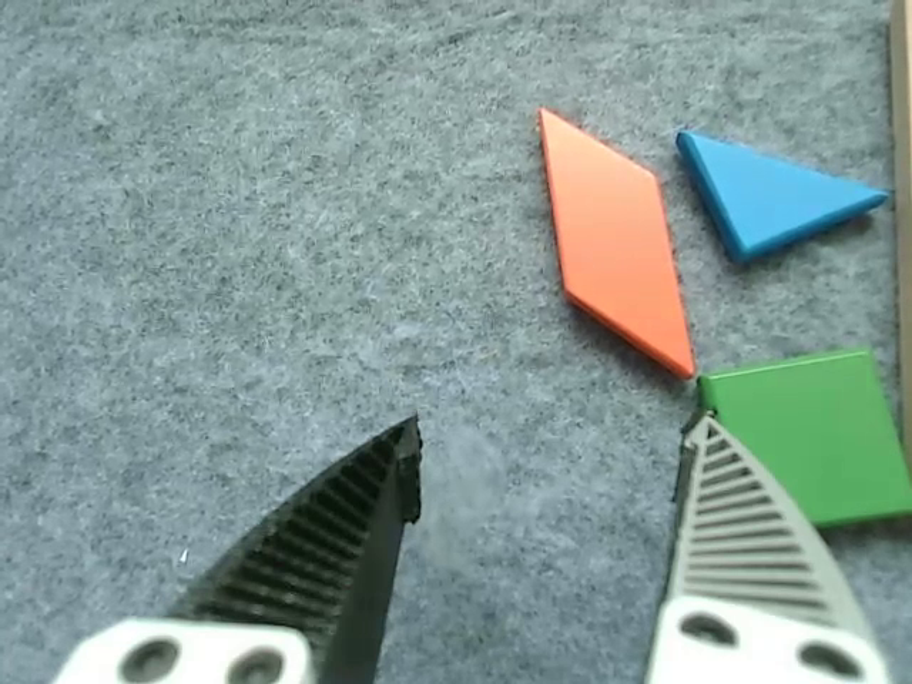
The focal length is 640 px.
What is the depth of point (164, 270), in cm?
18.1
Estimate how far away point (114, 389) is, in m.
0.176
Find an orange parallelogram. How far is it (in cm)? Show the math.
Location: (616, 242)
Edges: (559, 254), (668, 233)
Size in pixels = √((668 − 559)² + (254 − 233)²) = 111 px
Actual size ≈ 2.5 cm
Distance from the camera = focal length × actual size / size in pixels = 640 × 2.5 / 111 = 14.4 cm
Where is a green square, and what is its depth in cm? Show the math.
Location: (812, 435)
Edges: (790, 360), (821, 527)
Size in pixels = √((821 − 790)² + (527 − 360)²) = 170 px
Actual size ≈ 3.4 cm
Distance from the camera = focal length × actual size / size in pixels = 640 × 3.4 / 170 = 12.8 cm
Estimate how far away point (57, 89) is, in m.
0.201
